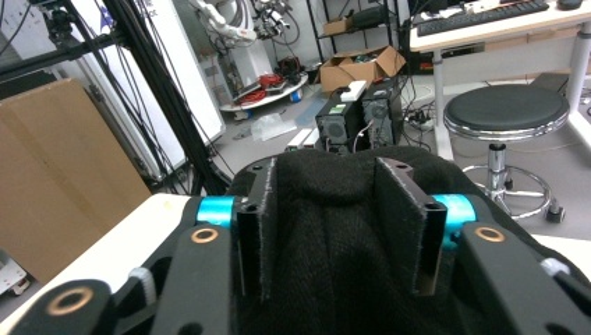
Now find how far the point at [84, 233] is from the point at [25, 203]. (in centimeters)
approx. 34.6 cm
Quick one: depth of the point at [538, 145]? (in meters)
approx. 1.440 m
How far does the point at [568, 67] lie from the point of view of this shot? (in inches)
approx. 55.5 in
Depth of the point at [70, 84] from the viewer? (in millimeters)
approx. 1676 mm
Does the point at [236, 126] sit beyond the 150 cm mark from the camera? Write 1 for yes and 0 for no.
1
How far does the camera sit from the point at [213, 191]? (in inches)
approx. 59.7 in
